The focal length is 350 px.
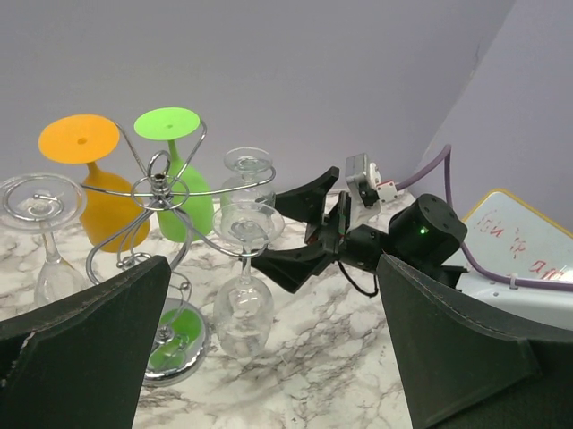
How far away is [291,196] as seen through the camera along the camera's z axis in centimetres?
46.8

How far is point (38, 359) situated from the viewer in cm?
7.2

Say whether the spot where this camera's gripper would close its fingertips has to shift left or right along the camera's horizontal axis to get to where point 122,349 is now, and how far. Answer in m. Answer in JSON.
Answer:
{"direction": "left", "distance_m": 0.045}

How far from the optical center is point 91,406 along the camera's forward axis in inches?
3.58

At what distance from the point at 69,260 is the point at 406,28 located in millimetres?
792

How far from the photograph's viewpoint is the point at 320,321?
2.195 feet

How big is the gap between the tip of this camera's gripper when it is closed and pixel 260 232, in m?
0.189

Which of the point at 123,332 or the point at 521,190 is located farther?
the point at 521,190

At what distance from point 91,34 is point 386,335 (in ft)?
2.346

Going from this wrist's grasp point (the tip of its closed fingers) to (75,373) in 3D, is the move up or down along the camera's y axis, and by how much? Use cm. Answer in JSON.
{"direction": "down", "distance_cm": 1.9}

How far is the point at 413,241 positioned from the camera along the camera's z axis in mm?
390

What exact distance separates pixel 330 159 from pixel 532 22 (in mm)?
517

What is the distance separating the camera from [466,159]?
3.050 feet

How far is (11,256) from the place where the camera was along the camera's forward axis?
0.612 m

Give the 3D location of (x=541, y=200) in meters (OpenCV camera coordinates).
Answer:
(0.562, -0.041, 0.775)

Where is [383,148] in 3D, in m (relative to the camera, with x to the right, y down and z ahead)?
(0.257, -0.192, 0.956)

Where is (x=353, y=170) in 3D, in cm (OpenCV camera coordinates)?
(6.7, -5.1, 36.8)

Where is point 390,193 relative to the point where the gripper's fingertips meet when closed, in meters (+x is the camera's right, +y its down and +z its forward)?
(0.112, -0.045, 0.215)

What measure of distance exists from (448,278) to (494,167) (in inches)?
23.04

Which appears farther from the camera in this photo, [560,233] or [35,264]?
[560,233]

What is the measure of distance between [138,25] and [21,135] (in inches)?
10.74

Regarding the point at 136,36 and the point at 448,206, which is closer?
the point at 448,206

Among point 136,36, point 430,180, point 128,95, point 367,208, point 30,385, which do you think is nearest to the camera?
point 30,385

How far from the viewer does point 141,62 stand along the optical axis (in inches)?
22.28

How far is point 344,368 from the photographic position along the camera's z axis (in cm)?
61.2

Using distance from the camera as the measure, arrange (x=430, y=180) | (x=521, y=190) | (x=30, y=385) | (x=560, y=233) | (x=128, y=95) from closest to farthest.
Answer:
(x=30, y=385) → (x=128, y=95) → (x=560, y=233) → (x=521, y=190) → (x=430, y=180)

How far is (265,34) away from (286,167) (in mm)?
328
